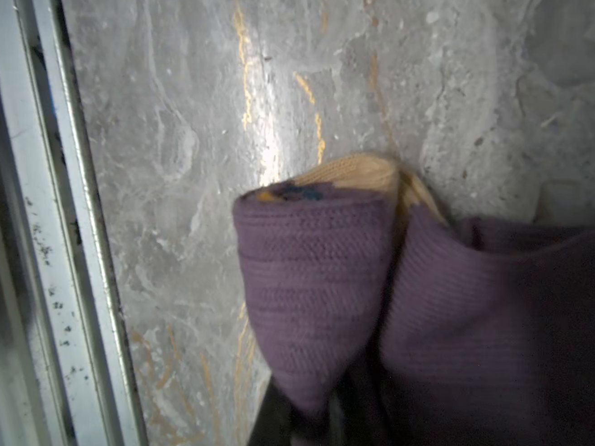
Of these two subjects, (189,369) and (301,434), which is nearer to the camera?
(301,434)

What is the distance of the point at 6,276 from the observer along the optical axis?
151 mm

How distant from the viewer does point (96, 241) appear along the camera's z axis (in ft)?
0.45

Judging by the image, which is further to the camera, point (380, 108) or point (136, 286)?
point (136, 286)

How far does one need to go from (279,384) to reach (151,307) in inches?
3.16

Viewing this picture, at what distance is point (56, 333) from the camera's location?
15.1 centimetres

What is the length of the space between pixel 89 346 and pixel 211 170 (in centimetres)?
10.1

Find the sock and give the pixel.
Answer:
(311,287)

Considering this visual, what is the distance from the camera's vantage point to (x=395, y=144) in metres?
0.09

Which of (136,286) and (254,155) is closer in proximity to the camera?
(254,155)

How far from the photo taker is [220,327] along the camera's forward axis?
0.12 m

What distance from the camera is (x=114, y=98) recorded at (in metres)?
0.12

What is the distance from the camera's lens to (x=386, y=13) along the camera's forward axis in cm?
8.8

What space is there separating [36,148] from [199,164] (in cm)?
8.1

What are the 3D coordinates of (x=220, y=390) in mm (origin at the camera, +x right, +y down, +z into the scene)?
(-31, 64, 130)

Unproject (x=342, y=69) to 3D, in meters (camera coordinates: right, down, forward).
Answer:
(0.014, -0.046, 0.094)

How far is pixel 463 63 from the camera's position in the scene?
84mm
